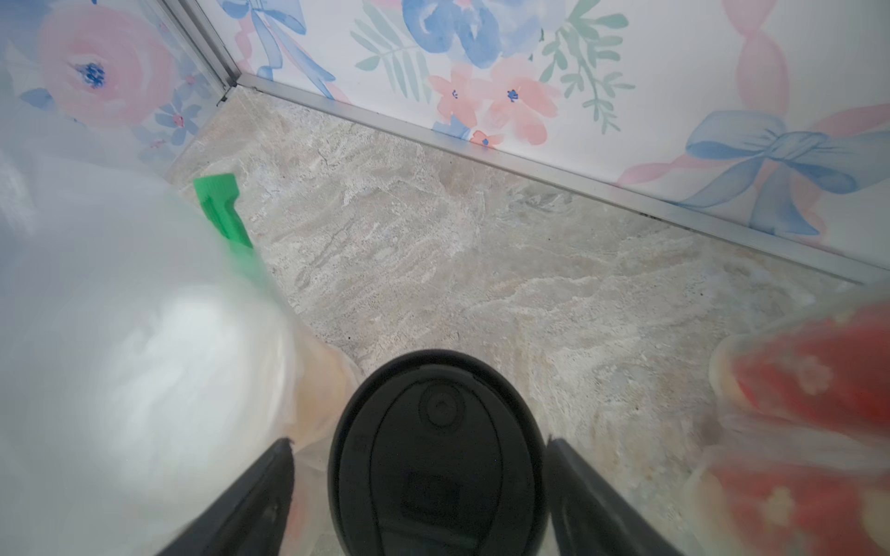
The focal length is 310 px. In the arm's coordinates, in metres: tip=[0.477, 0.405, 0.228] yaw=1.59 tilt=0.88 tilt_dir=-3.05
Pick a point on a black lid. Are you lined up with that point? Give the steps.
Black lid: pixel (437, 485)
Going straight down, the gripper lands at: (432, 450)
Gap right in the picture ≈ 0.002 m
Gap up in the picture ≈ -0.010 m
Picture right, in the arm's axes = (cos(yaw), sin(yaw)) = (cos(1.59), sin(1.59)) = (-0.019, 1.000)
Picture up, in the arm's axes = (-sin(yaw), cos(yaw)) = (-1.000, -0.019)
Move = gap right × picture right + gap up × picture up = 0.002 × (-0.019, 1.000) + (-0.010) × (-1.000, -0.019) = (0.010, 0.002) m
New position = tip + move = (0.477, 0.405) + (0.010, 0.002) = (0.487, 0.407) m
Length of the move = √(0.010² + 0.002²) = 0.010 m
Lined up (within 0.02 m)? 0.010 < 0.02, so yes
